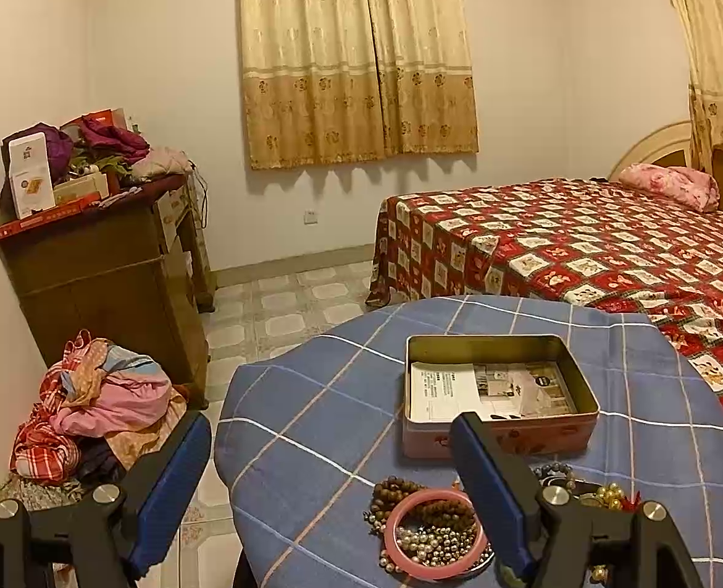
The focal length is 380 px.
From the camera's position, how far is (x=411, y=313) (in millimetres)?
587

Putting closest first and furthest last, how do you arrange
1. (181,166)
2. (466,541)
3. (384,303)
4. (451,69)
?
(466,541)
(181,166)
(384,303)
(451,69)

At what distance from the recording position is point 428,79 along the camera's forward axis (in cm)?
213.1

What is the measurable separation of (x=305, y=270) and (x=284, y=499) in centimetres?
221.8

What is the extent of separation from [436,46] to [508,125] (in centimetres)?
79.4

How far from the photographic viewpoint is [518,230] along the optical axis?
3.317 feet

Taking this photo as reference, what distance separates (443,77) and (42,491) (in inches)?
110.76

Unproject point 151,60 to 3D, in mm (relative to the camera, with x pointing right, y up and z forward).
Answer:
(-1173, 1383, 1652)

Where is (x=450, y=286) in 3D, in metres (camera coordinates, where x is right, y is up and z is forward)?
(0.272, 0.024, 1.144)

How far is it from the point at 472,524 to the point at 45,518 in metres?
0.27

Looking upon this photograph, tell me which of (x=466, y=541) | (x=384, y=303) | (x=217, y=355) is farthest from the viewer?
(x=384, y=303)

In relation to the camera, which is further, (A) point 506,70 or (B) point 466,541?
(A) point 506,70

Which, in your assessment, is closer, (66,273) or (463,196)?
(66,273)

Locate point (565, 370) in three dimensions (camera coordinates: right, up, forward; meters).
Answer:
(0.249, -0.088, 0.407)

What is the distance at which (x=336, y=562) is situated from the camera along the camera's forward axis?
0.764ft

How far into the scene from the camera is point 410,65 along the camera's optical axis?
206.1cm

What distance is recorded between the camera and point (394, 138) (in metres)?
2.23

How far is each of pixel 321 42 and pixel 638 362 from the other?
222.9cm

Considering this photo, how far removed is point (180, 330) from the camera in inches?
46.08

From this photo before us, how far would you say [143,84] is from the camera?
1694 mm

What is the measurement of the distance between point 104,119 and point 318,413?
1.73 metres

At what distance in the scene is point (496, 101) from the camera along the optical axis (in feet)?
7.75

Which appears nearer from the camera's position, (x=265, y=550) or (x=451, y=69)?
(x=265, y=550)
